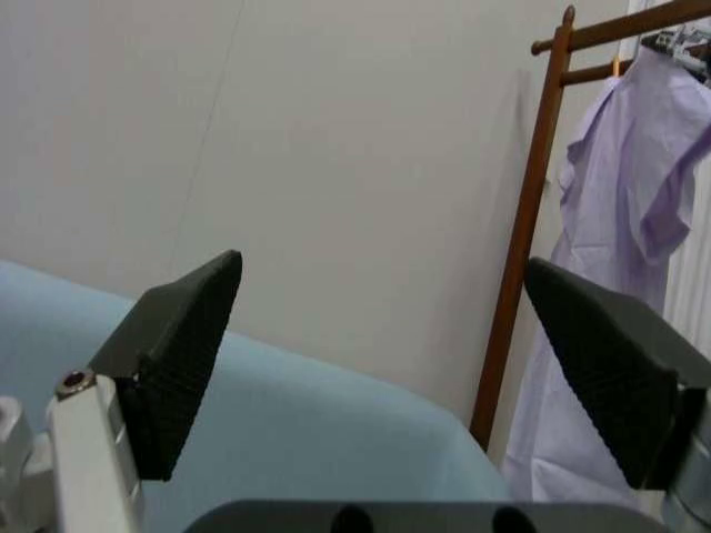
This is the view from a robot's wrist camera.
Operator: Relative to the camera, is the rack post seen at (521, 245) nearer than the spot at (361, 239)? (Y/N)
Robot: N.
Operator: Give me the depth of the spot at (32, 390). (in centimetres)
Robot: 43.5
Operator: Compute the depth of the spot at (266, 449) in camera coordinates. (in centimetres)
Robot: 56.5
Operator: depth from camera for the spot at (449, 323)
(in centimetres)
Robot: 85.1
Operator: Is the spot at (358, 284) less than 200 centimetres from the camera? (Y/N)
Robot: Y.
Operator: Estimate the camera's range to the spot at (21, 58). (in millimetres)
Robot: 437
